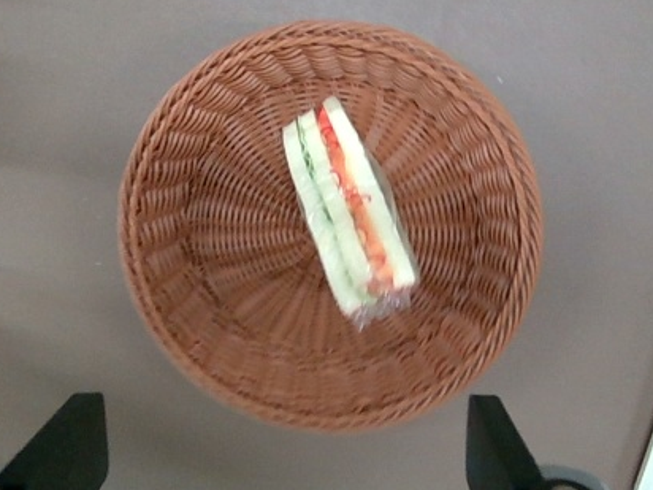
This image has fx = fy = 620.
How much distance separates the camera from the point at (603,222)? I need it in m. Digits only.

0.466

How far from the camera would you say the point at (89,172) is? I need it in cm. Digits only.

47.9

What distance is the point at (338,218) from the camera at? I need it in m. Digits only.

0.372

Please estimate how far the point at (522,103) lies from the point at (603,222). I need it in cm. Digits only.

11.2

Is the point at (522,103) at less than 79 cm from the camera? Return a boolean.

True

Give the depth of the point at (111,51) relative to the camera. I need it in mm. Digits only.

453

